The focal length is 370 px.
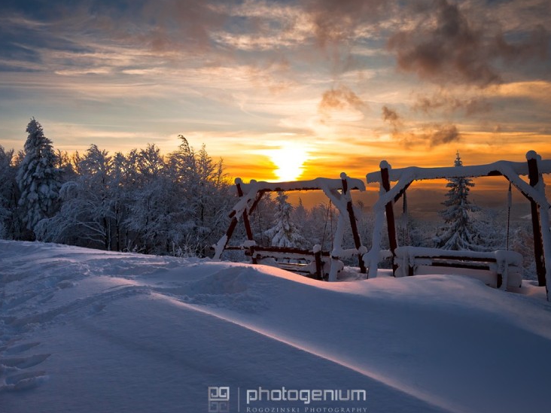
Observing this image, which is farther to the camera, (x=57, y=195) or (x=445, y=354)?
(x=57, y=195)

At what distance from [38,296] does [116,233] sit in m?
28.4

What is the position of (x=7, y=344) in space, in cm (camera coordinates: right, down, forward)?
(-272, 141, 386)

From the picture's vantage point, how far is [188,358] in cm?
310

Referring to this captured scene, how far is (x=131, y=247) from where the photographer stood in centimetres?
3325

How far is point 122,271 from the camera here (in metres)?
7.09

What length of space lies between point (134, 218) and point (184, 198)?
4122mm

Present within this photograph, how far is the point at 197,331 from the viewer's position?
356cm

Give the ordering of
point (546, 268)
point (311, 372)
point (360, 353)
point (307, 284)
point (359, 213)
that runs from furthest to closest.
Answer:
point (359, 213) → point (546, 268) → point (307, 284) → point (360, 353) → point (311, 372)

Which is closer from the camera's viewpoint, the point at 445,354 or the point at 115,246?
the point at 445,354

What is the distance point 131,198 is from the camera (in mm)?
30876

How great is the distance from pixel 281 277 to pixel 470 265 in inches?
252

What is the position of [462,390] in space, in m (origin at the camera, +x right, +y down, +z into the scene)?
(1.60, 1.57, 3.12)

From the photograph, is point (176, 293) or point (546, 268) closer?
point (176, 293)

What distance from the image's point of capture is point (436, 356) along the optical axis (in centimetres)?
366

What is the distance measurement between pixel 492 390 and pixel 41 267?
7.76 metres

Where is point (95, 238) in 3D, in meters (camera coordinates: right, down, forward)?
(-15.97, 2.83, 33.55)

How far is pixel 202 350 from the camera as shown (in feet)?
10.5

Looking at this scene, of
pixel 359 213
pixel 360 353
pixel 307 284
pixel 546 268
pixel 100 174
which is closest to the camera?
pixel 360 353

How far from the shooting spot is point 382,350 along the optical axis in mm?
3645

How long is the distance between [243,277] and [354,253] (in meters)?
7.46

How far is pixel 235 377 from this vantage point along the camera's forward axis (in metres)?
2.83

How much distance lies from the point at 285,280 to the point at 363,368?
235 centimetres
